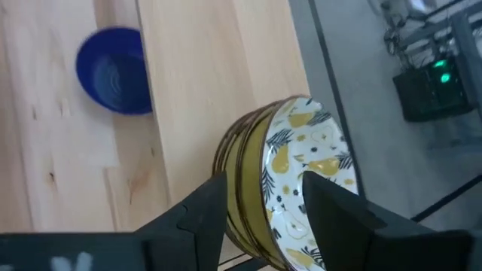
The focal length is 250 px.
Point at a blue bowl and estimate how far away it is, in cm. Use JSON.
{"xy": [109, 62], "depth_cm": 33.0}
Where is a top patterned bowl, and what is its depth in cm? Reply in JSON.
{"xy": [305, 147], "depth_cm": 20.7}
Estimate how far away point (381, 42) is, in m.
2.239
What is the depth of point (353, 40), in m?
2.013
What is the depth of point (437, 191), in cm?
217.3
